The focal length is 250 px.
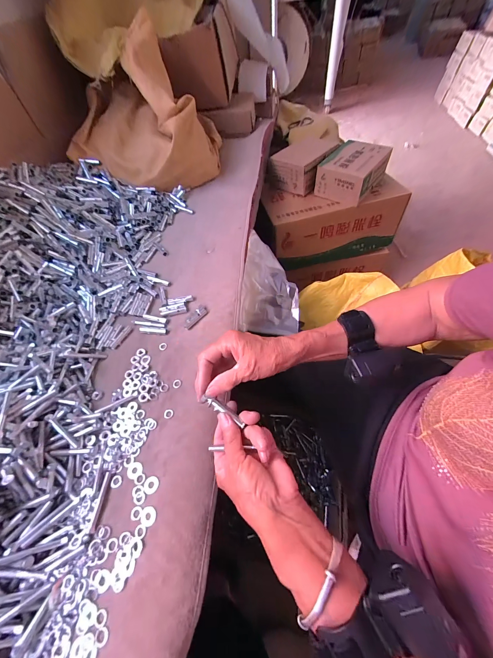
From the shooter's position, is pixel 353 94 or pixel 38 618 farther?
pixel 353 94

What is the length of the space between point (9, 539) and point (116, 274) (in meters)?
0.379

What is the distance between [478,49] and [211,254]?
6.428 feet

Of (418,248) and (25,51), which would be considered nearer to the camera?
(25,51)

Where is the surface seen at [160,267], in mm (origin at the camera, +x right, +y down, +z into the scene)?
(-167, -120, 487)

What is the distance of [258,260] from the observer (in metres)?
0.525

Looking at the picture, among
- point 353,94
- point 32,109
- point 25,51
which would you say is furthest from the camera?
point 353,94

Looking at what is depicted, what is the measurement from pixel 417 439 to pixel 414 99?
7.269 ft

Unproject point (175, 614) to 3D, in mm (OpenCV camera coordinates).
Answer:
(-66, 268, 237)

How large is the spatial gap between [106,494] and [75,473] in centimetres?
4.9

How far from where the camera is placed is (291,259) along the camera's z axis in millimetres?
746

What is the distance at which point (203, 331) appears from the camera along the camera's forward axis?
1.326 feet

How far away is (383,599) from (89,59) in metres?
0.938

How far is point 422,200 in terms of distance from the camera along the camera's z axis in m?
1.105

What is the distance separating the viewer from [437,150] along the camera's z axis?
1.327m

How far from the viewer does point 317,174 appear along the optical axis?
0.658 meters

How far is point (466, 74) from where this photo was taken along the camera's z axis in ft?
4.475

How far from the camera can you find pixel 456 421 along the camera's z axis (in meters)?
0.233

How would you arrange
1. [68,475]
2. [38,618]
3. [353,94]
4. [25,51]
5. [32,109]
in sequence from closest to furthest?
[38,618], [68,475], [25,51], [32,109], [353,94]

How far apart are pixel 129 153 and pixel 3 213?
0.898 feet

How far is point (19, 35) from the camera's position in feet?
1.549

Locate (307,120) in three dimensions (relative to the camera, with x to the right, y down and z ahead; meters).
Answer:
(0.220, -0.749, 0.908)

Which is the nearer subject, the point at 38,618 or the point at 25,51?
the point at 38,618
